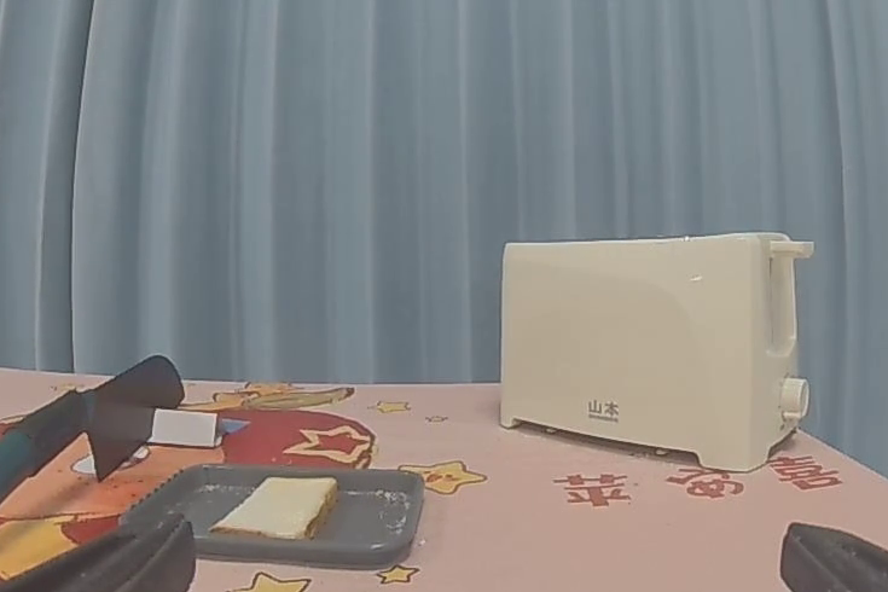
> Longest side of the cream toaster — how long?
close to 23.3 cm
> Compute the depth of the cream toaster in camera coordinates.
44.6 cm from the camera.
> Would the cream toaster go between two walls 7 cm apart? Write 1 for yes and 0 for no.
0
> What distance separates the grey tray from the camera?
About 31.0 cm.
